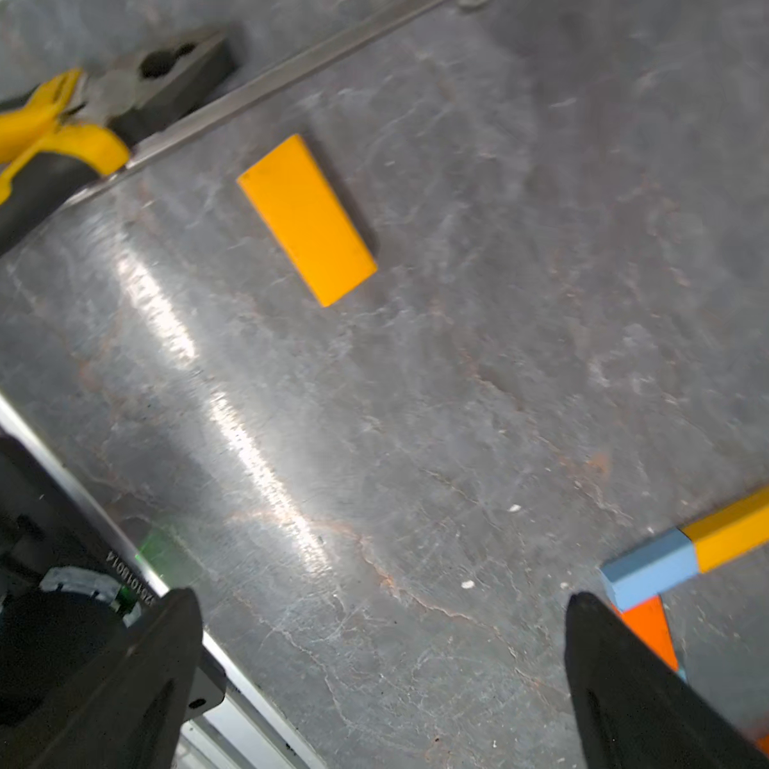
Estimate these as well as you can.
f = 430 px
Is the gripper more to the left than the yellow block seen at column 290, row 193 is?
no
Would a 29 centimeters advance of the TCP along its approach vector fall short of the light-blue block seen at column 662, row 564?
no
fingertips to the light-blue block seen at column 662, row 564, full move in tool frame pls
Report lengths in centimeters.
19 centimeters to the right, 15 centimeters down and 14 centimeters forward
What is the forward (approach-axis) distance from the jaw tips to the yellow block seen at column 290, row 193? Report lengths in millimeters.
125 millimeters
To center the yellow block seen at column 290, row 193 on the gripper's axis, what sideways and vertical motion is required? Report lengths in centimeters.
4 centimeters to the left and 7 centimeters up
